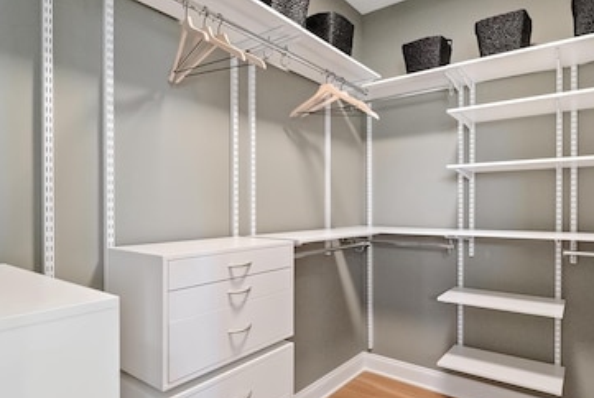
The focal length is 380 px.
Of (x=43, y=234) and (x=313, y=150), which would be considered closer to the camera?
(x=43, y=234)

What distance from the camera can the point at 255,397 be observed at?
4.55 ft

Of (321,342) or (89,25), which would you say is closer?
(89,25)

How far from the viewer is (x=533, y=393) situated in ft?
6.80

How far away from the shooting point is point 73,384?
2.39ft

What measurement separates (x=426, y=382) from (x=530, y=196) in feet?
4.49

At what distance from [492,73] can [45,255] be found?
236 cm

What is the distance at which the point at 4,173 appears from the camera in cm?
122

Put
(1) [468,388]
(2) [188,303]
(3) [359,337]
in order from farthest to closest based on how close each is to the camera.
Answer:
(3) [359,337] → (1) [468,388] → (2) [188,303]

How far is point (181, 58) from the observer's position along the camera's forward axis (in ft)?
5.33

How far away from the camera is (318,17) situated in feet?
6.86

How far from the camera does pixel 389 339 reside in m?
2.66

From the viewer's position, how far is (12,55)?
1257mm

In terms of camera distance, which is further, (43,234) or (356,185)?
(356,185)

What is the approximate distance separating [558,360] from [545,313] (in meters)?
0.47

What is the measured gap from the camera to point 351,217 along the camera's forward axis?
2.74 m

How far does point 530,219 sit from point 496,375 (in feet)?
2.96

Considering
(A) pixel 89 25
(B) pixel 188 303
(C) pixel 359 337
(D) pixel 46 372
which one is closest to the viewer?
(D) pixel 46 372

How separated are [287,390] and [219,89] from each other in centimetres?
140

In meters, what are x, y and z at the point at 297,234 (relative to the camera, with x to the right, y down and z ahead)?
(0.01, 0.20, 2.07)

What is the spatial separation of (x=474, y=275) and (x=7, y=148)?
7.86 ft

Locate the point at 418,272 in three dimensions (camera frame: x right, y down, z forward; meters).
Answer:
(0.85, 0.51, 2.56)

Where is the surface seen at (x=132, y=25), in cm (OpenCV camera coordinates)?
(-64, -67, 156)
